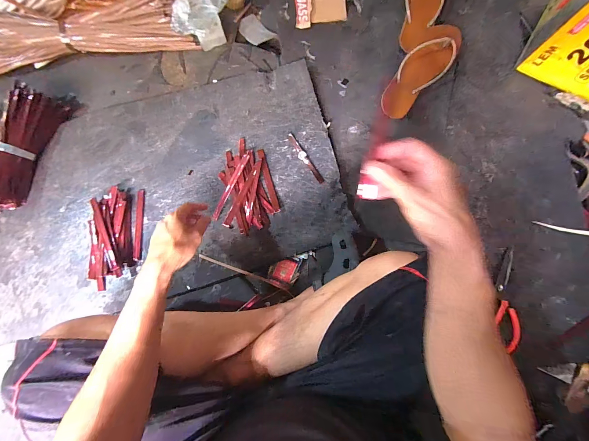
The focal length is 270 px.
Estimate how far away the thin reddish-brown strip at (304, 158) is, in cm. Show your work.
Endpoints: (288, 133), (322, 183)
Physical span ≈ 13.0 cm
Span in pixels = sqrt((322 - 288)^2 + (183 - 133)^2) = 60 px
Distance = focal length * physical span / span in pixels = 270 * 13.0 / 60 = 58.5 cm
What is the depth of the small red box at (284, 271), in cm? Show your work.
Endpoints: (271, 276), (297, 276)
Physical span ≈ 5.6 cm
Span in pixels = 297 - 271 = 26 px
Distance = focal length * physical span / span in pixels = 270 * 5.6 / 26 = 58.2 cm
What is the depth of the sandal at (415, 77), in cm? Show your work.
Endpoints: (457, 27), (383, 112)
Physical span ≈ 24.9 cm
Span in pixels = sqrt((457 - 383)^2 + (112 - 27)^2) = 113 px
Distance = focal length * physical span / span in pixels = 270 * 24.9 / 113 = 59.5 cm
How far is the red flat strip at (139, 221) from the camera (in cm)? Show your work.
Endpoints: (141, 189), (136, 262)
Physical span ≈ 15.1 cm
Span in pixels = sqrt((141 - 136)^2 + (262 - 189)^2) = 73 px
Distance = focal length * physical span / span in pixels = 270 * 15.1 / 73 = 55.8 cm
